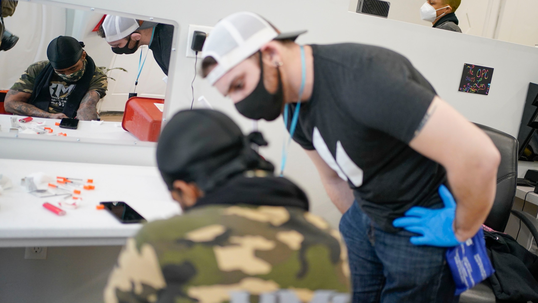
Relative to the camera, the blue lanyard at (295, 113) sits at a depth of 5 feet.
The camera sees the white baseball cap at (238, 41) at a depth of 4 feet.
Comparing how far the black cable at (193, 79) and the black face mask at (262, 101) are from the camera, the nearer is the black face mask.
